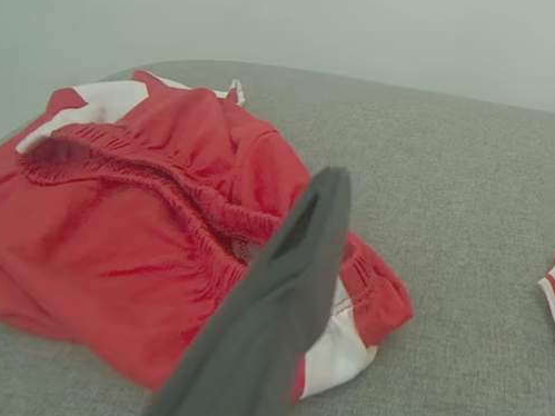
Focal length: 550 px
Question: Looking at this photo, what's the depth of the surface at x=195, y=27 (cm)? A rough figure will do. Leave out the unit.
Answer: 68

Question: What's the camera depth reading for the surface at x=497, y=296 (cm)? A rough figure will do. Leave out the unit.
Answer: 24

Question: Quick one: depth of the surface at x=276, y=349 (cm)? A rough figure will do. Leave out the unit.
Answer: 8

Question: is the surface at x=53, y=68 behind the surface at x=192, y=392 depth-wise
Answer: Yes.

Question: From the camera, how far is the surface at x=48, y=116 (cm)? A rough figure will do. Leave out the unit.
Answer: 38

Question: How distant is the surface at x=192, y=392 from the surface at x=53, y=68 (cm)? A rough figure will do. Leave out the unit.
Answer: 79

